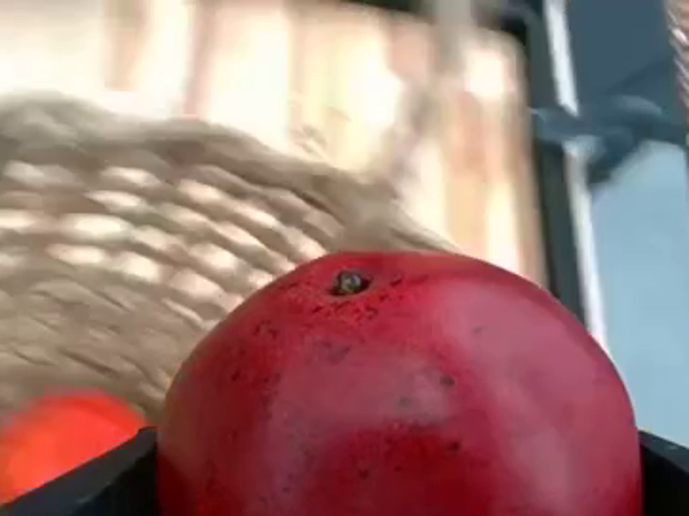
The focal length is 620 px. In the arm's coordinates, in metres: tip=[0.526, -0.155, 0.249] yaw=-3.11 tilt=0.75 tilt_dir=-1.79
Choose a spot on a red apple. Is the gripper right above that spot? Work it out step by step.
Red apple: at (394, 457)
Where the gripper would land: (402, 450)
Offset right in the picture ≈ -0.012 m
Offset up in the picture ≈ -0.008 m
Picture right, in the arm's axes = (cos(yaw), sin(yaw)) = (cos(-3.11), sin(-3.11)) = (-1.000, -0.032)
Picture up, in the arm's axes = (-sin(yaw), cos(yaw)) = (0.032, -1.000)
Move = offset right × picture right + offset up × picture up = -0.012 × (-1.000, -0.032) + (-0.008) × (0.032, -1.000) = (0.012, 0.008) m
Target = tip + move = (0.526, -0.155) + (0.012, 0.008) = (0.538, -0.147) m
Distance to move = √(0.012² + 0.008²) = 0.014 m
Lined up (within 0.02 m)? 0.014 < 0.02, so yes
